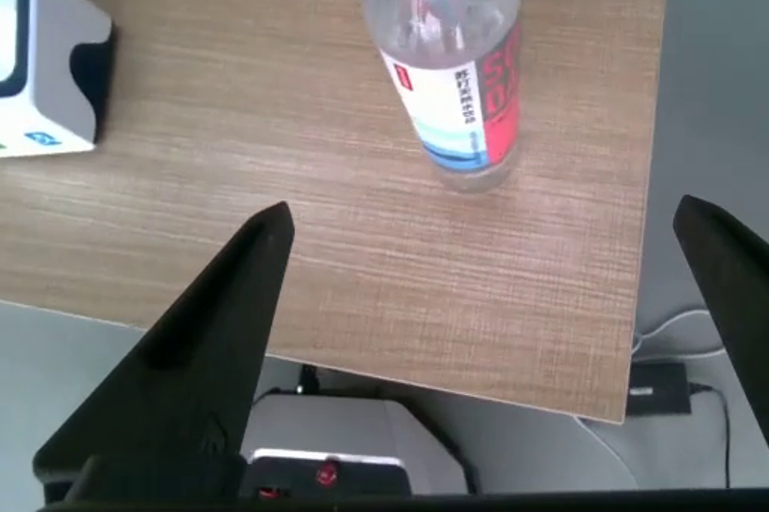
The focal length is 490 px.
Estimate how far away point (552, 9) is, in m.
0.345
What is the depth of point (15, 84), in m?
0.316
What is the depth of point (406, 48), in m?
0.173
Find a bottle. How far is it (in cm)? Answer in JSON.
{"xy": [452, 78], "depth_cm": 18.4}
